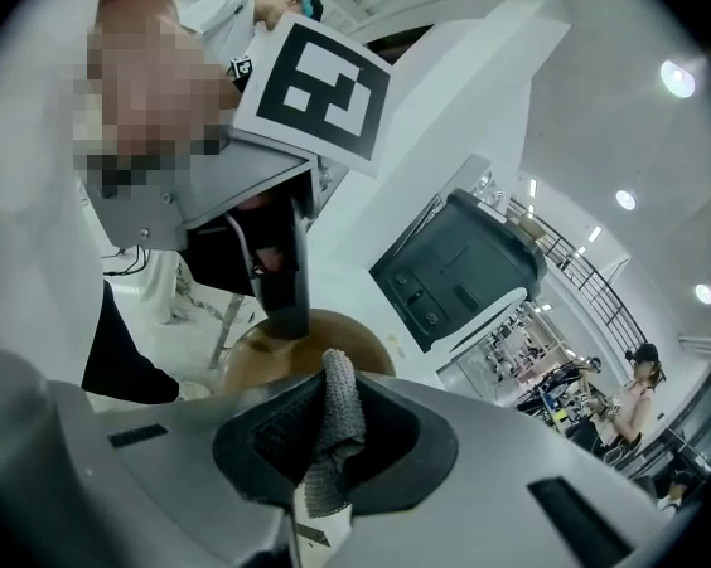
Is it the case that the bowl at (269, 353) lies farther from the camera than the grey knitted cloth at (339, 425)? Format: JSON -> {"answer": true}
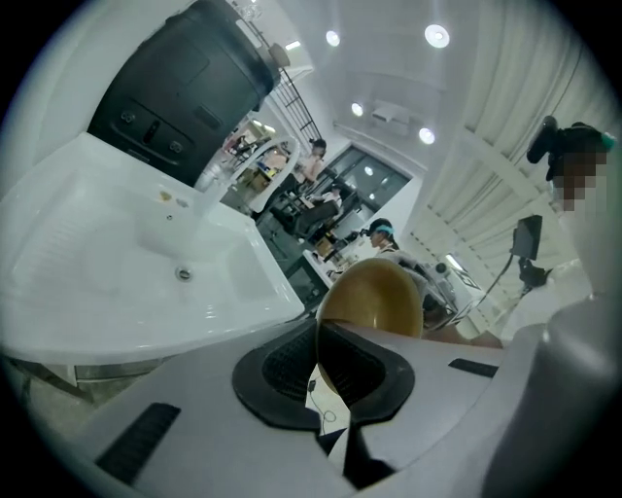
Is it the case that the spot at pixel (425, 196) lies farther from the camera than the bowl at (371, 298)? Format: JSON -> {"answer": true}
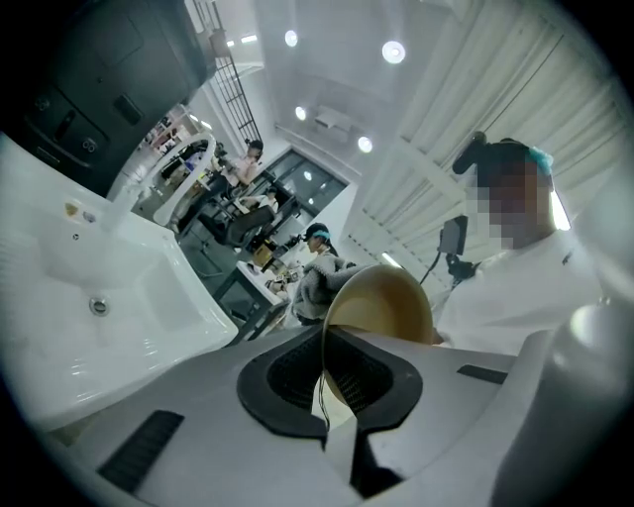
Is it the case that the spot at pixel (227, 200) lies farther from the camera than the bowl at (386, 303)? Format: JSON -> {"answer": true}
